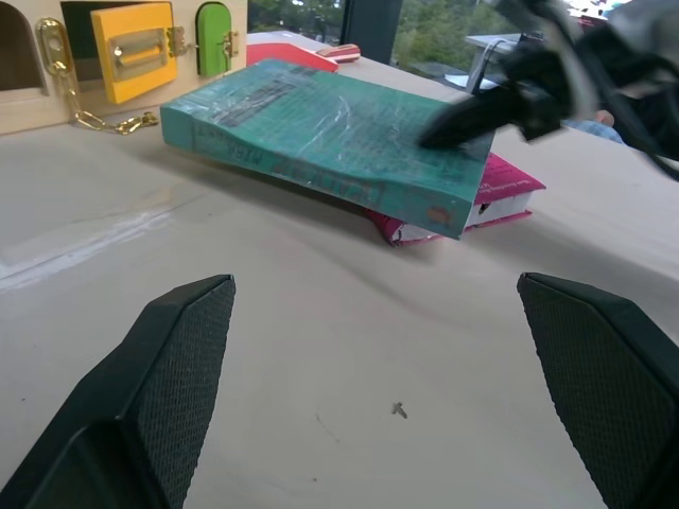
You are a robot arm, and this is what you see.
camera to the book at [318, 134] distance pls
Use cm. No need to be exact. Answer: ~31 centimeters
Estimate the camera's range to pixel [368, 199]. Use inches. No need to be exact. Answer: ~11 inches
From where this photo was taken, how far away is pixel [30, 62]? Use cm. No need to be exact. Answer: ~33 centimeters
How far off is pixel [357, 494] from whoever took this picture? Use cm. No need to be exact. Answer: ~15 centimeters
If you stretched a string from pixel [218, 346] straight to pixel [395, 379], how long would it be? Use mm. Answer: ~129 millimeters
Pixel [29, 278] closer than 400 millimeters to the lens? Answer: yes
